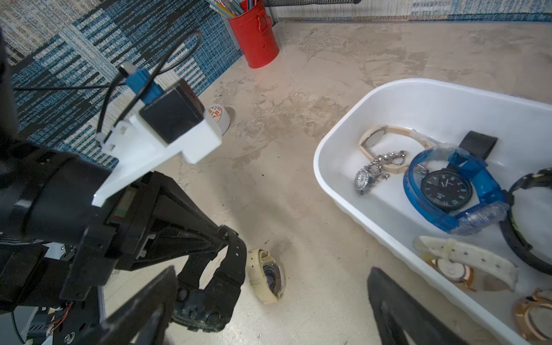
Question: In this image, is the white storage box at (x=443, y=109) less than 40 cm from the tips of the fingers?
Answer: Yes

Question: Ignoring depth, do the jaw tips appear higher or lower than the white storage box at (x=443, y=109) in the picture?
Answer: Lower

